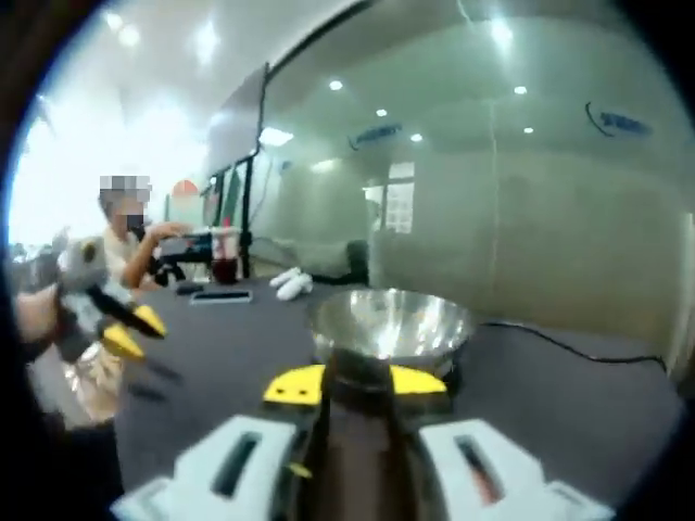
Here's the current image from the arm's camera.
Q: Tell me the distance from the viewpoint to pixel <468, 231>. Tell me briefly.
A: The camera is separated from pixel <468, 231> by 537 millimetres.
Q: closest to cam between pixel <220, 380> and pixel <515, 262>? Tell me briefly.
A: Between pixel <220, 380> and pixel <515, 262>, the one that comes first in depth is pixel <220, 380>.
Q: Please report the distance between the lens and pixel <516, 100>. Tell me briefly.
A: From the viewpoint of this photo, pixel <516, 100> is 370 millimetres away.
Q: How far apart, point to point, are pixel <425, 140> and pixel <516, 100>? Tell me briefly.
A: A string stretched from pixel <425, 140> to pixel <516, 100> would measure 311 millimetres.
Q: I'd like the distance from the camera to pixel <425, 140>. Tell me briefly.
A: Pixel <425, 140> lies at roughly 585 millimetres from the camera.
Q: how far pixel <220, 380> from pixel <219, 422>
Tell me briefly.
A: Going straight from pixel <220, 380> to pixel <219, 422> covers 75 millimetres.
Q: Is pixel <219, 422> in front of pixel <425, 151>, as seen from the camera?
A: Yes.
